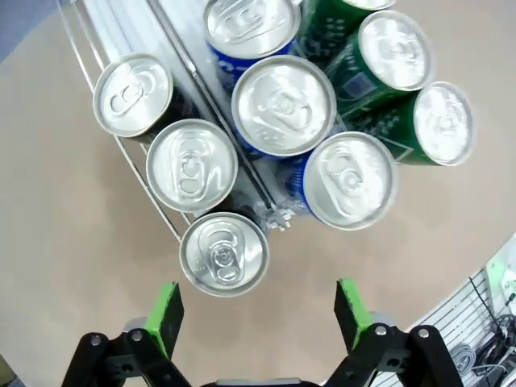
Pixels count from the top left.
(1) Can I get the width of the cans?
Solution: I'd say 52 millimetres.
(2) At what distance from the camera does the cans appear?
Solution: It's roughly 140 millimetres from the lens.
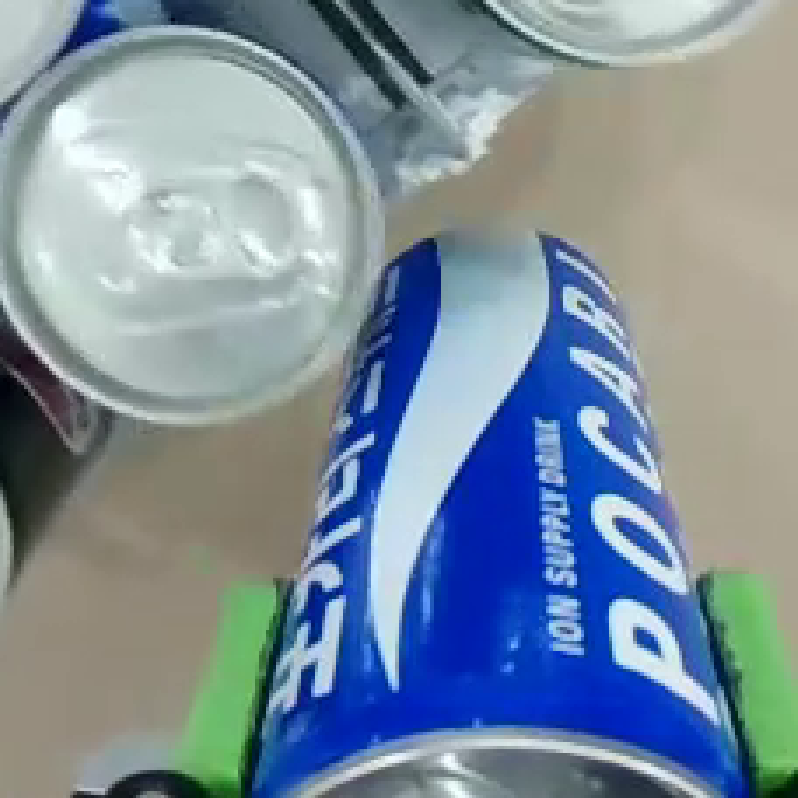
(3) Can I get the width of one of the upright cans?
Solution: I'd say 51 millimetres.
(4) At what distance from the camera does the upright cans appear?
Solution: It's roughly 159 millimetres from the lens.
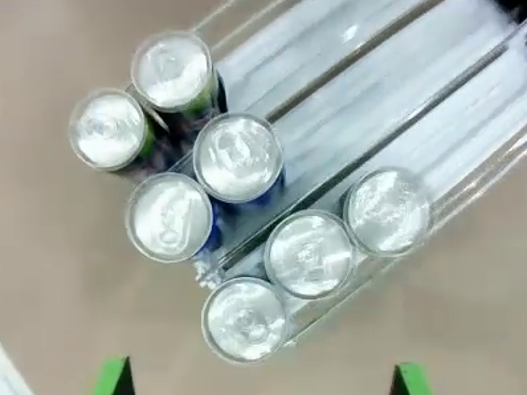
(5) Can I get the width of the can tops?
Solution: I'd say 52 millimetres.
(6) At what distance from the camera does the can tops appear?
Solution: It's roughly 270 millimetres from the lens.
